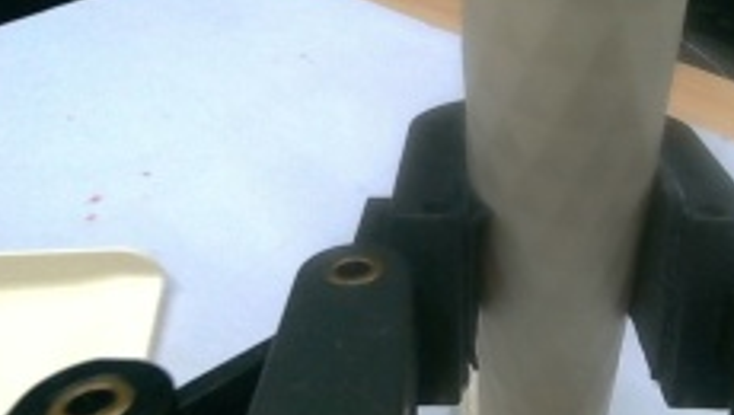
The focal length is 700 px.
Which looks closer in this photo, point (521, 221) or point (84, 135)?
point (521, 221)

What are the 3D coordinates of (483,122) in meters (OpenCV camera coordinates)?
(0.013, -0.010, 0.078)

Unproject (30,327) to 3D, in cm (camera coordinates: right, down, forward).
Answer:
(-11.5, 4.1, 27.1)

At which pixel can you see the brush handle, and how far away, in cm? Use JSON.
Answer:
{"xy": [579, 81], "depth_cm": 6.8}

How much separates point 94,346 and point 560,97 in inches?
9.05

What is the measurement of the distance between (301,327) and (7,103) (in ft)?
1.212

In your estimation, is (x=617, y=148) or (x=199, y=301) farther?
(x=199, y=301)

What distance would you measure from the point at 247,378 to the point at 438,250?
2.4 cm

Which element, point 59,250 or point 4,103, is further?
point 4,103

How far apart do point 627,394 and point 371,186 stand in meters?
0.145

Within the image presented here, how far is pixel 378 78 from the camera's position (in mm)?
394

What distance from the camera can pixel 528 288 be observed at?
0.088 metres

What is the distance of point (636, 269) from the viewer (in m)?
0.088

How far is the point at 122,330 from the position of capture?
26.7 centimetres

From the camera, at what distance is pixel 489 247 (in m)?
0.088

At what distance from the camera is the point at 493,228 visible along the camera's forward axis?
8.6 centimetres

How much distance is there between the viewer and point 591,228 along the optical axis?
8.0 cm

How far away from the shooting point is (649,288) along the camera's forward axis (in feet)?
0.274
